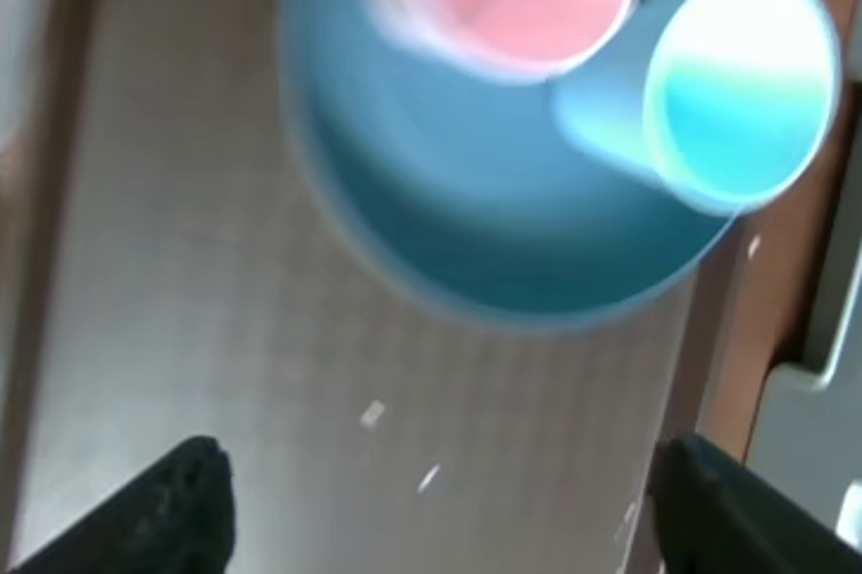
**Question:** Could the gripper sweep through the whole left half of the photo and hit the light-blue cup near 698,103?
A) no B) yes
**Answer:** A

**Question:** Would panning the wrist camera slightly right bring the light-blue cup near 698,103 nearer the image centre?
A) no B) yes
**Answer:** B

